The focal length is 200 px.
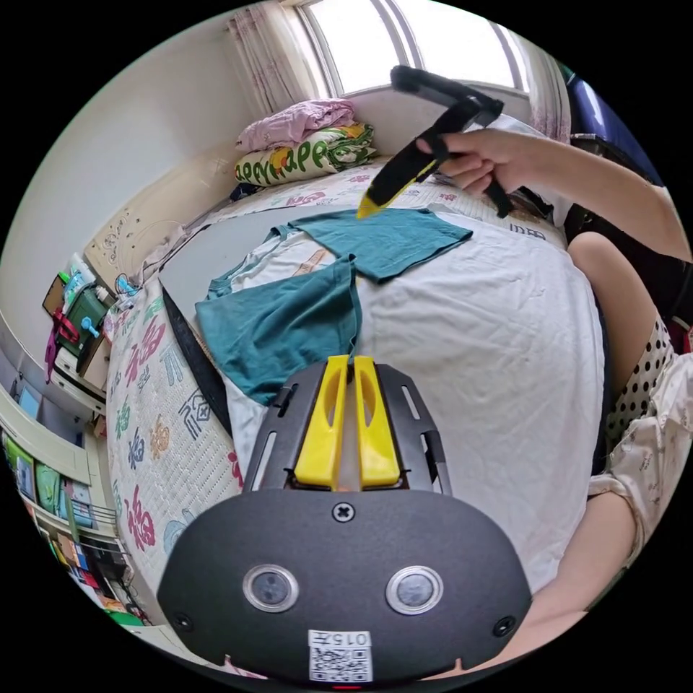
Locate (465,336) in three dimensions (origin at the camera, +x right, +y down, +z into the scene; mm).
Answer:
(172, -25, 269)

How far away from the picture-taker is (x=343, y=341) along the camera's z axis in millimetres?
305

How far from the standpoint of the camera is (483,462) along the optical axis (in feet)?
0.607

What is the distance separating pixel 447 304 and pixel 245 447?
386 millimetres

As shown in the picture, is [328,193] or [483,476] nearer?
[483,476]

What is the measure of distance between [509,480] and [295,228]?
2.620ft

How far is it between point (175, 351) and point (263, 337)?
1.200 feet

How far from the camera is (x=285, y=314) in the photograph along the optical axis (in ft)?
1.143

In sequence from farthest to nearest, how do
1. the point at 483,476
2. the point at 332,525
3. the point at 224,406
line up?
1. the point at 224,406
2. the point at 483,476
3. the point at 332,525

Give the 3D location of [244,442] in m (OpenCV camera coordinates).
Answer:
(-0.153, 0.131, 0.260)

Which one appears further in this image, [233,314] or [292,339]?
[233,314]

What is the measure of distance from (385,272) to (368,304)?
0.082 metres

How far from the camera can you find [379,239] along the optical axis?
0.447 metres

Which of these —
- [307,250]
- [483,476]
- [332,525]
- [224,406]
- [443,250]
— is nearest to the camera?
[332,525]

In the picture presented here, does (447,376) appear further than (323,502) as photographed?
Yes

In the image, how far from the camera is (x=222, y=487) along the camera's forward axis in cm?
25.2

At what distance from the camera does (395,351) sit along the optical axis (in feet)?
0.940

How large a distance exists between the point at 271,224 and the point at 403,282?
2.257 feet

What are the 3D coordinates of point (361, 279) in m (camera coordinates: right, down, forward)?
(0.025, -0.146, 0.382)

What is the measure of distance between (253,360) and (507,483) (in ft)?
1.341

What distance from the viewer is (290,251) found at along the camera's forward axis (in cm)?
51.7

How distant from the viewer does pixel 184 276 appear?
725 mm

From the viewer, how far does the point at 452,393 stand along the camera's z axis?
0.774 feet
